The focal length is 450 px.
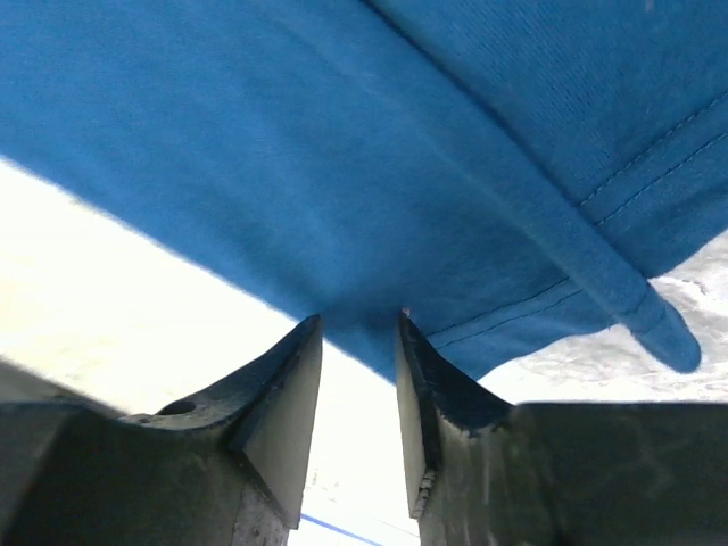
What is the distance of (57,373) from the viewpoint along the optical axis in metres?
0.281

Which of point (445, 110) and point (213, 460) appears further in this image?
point (445, 110)

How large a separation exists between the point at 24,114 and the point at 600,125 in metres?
0.141

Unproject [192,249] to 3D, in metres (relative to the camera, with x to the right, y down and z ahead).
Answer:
(-0.059, -0.007, 0.146)

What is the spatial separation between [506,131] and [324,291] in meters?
0.079

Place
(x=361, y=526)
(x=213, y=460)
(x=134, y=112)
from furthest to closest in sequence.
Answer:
(x=361, y=526), (x=134, y=112), (x=213, y=460)

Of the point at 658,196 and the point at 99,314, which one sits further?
the point at 99,314

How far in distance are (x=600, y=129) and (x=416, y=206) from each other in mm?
45

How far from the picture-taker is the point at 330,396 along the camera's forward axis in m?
0.220

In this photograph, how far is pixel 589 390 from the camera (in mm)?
169

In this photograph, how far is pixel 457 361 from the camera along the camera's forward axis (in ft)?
0.516

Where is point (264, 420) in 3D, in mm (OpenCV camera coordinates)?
(-20, 27, 81)

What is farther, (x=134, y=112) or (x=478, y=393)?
(x=134, y=112)

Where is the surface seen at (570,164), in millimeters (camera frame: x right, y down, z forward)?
(42, -23, 96)

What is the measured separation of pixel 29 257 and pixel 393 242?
0.515 ft

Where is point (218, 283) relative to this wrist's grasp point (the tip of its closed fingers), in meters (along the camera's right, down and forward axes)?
(-0.052, -0.014, 0.018)

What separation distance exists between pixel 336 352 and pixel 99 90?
122 millimetres

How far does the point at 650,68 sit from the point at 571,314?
0.223 feet

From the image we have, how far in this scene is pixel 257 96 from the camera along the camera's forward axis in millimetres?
102

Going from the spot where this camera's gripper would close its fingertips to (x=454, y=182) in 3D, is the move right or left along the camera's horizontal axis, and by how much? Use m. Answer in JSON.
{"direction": "right", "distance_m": 0.025}

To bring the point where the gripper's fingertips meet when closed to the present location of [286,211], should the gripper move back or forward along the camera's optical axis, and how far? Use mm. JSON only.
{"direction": "back", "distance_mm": 21}

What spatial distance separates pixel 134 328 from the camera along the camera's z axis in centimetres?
20.9

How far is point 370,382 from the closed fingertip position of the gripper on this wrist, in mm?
61

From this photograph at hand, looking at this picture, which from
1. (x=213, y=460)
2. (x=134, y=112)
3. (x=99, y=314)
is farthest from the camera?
(x=99, y=314)

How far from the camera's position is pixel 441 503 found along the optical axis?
0.203ft

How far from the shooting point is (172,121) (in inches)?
4.46

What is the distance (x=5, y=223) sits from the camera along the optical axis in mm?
167
